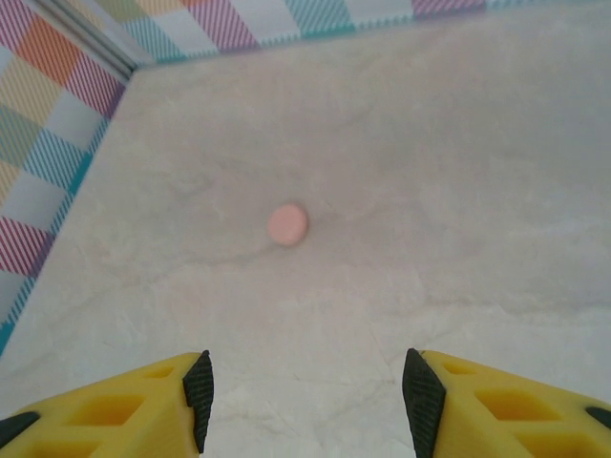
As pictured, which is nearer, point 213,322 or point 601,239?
point 601,239

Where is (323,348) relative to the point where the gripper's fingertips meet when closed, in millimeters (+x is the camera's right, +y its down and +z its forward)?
(21, 85, 286)

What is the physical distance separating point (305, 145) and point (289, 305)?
207 millimetres

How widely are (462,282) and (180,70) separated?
60.7cm

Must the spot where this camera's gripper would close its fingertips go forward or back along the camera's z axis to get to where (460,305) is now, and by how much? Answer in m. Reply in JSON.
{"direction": "forward", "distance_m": 0.245}

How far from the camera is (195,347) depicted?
44.8 centimetres

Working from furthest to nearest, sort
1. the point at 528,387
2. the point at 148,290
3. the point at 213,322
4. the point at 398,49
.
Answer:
the point at 148,290, the point at 398,49, the point at 213,322, the point at 528,387

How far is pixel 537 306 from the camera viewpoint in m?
0.312

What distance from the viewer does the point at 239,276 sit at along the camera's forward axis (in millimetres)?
457

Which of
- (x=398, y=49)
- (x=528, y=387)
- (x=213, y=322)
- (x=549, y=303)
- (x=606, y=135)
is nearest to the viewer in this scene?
(x=528, y=387)

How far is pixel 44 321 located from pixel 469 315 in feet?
2.033

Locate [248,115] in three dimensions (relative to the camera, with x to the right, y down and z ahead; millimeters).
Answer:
(-77, -170, 555)

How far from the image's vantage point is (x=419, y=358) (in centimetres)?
8.1

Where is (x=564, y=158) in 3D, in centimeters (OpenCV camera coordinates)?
(24.4, -6.6, 34.4)

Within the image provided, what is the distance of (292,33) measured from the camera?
1.928 ft

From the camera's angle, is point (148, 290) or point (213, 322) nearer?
point (213, 322)

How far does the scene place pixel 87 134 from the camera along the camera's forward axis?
75.5 cm

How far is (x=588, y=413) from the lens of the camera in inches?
2.34

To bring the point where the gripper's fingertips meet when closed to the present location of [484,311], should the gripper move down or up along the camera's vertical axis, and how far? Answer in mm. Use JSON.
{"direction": "down", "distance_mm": 36}

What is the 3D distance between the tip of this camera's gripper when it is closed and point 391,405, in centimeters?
28.1

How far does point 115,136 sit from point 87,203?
0.452 ft

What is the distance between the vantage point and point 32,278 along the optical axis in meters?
0.693

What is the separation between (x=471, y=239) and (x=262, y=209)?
0.812 feet

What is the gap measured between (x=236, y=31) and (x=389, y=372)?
0.572 metres

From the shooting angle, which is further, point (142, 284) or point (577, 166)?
point (142, 284)

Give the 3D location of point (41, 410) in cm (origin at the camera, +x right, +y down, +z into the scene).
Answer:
(-4.4, 3.1, 6.3)

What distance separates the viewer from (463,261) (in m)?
0.350
